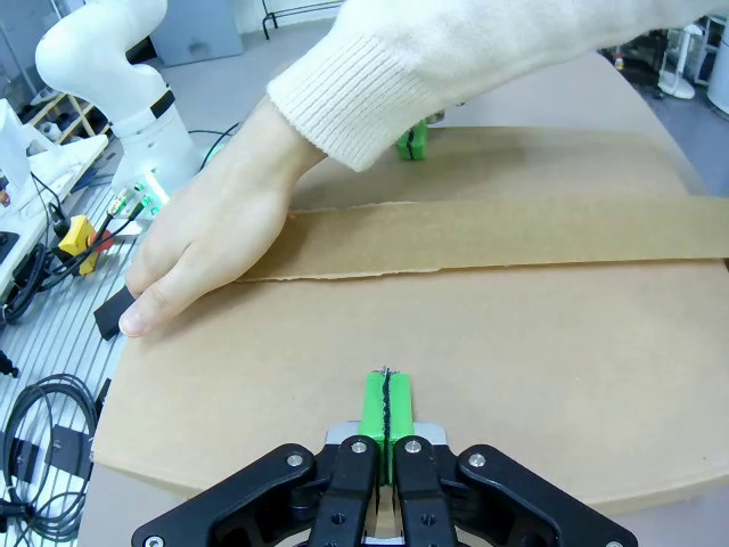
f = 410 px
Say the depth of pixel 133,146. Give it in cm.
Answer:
55.9 centimeters.
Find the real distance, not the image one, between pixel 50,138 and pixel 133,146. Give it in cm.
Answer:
243.2 centimeters.
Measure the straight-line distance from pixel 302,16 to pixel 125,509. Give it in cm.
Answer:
412.6 centimeters.
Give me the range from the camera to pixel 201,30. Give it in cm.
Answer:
290.1 centimeters.
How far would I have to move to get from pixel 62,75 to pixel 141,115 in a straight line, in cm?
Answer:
15.7 centimeters.
